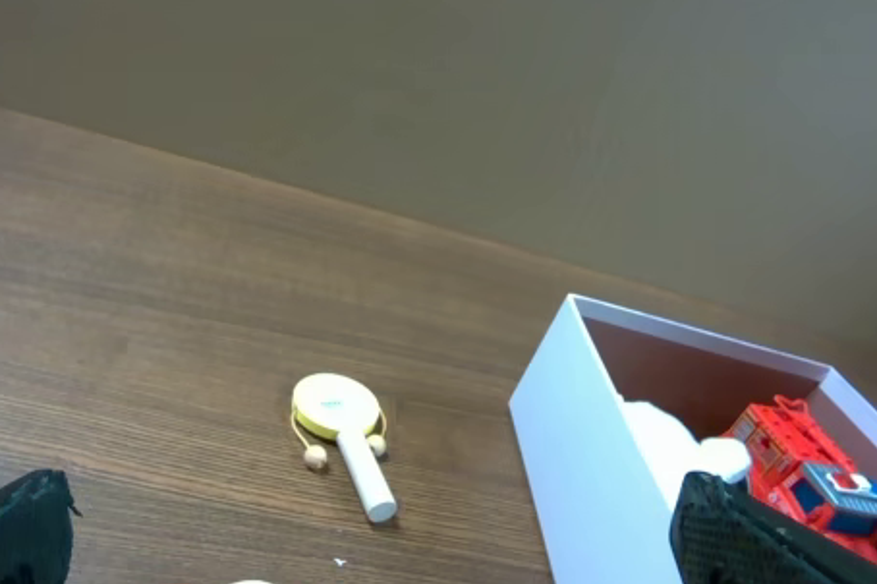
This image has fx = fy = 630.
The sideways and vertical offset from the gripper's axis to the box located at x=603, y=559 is 98 mm right and 156 mm down.
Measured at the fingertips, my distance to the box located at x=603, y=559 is 219 mm.
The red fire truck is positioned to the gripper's right.
